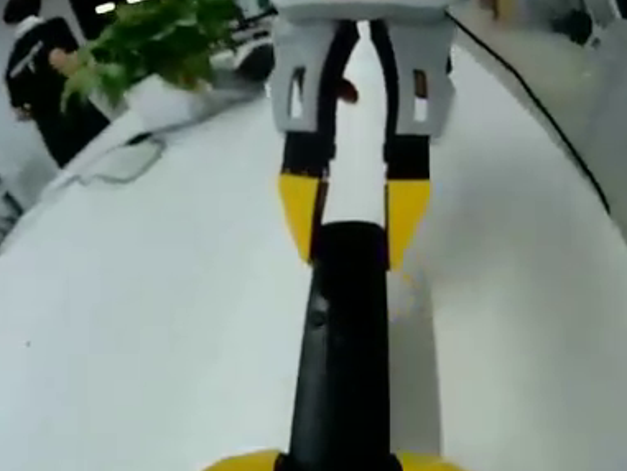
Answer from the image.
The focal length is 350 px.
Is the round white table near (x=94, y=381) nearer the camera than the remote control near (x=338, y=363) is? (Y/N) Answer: N
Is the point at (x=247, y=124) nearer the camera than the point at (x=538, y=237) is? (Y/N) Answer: N
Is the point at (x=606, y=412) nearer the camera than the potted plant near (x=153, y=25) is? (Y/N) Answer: Y
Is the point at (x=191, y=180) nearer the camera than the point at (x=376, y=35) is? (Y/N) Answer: N
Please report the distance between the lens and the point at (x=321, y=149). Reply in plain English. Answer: Roughly 173 millimetres from the viewpoint.
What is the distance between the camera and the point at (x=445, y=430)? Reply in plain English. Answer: Around 144 millimetres.
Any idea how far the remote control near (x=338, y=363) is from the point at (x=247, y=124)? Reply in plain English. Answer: They're about 471 millimetres apart.
